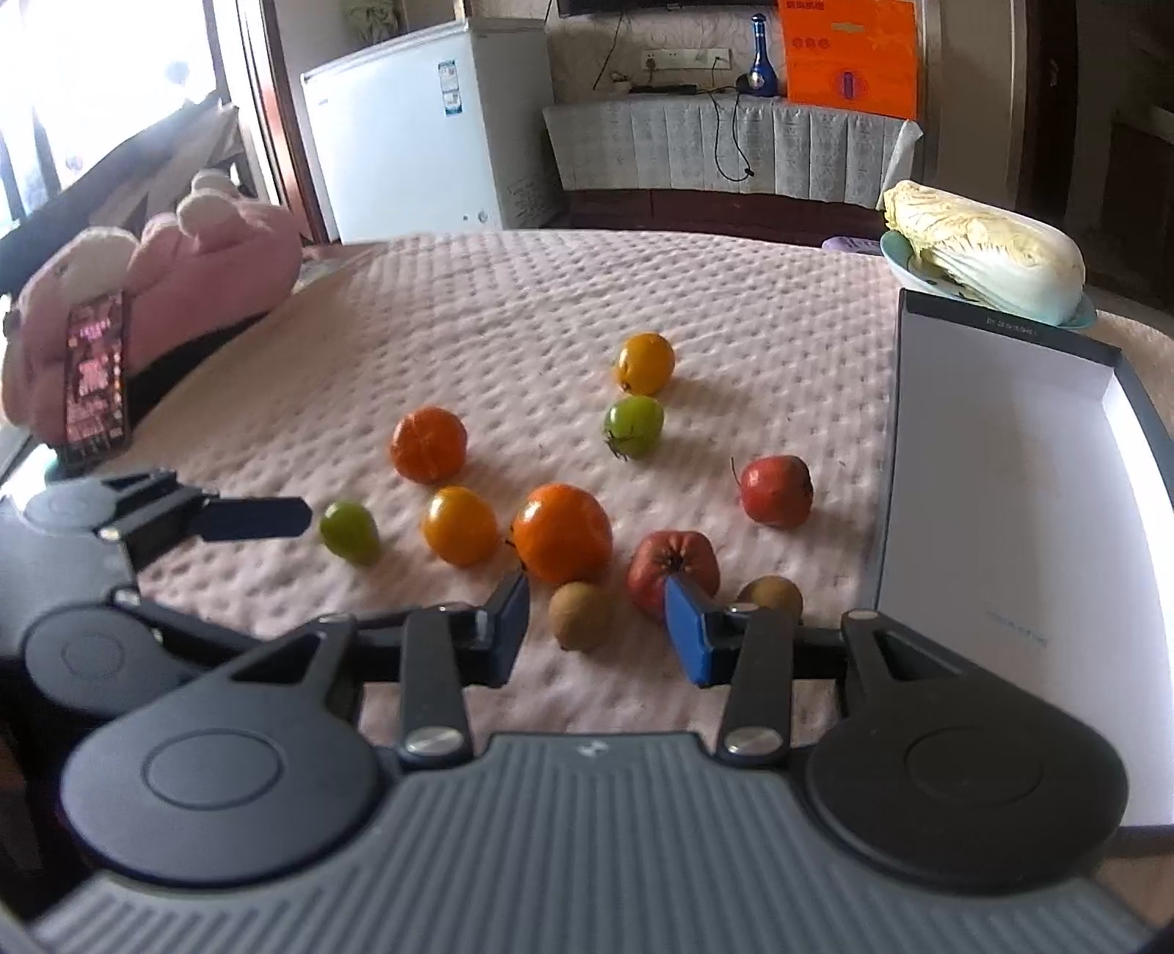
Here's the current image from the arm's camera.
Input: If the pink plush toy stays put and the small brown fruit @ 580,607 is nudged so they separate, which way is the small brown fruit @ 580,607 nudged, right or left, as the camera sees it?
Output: Right
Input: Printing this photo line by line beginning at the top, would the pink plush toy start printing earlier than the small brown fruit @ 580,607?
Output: Yes
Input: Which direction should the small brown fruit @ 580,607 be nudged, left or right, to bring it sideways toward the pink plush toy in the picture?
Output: Left
